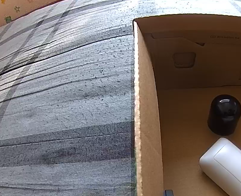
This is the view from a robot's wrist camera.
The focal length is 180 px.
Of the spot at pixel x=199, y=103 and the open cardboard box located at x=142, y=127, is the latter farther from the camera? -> No
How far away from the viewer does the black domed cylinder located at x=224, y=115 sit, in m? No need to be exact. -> 0.18 m
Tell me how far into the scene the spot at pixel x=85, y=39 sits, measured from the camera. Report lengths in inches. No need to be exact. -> 18 in
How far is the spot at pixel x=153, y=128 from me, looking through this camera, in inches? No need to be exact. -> 5 in
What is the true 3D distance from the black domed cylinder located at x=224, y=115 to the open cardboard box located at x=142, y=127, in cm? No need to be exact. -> 13 cm
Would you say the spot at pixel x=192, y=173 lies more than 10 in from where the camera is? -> No
